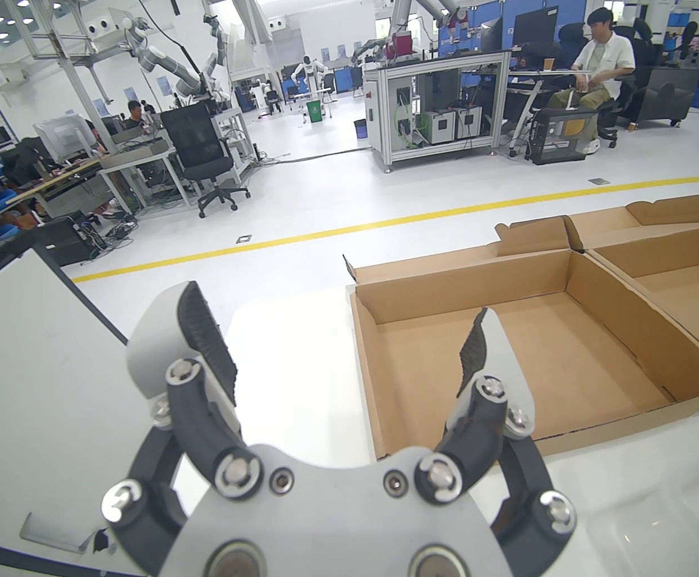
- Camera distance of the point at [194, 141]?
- 263 cm
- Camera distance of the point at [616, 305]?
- 32 cm
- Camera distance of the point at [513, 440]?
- 8 cm
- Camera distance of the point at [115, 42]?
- 279 cm
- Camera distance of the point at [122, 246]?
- 260 cm
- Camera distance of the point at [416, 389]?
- 31 cm
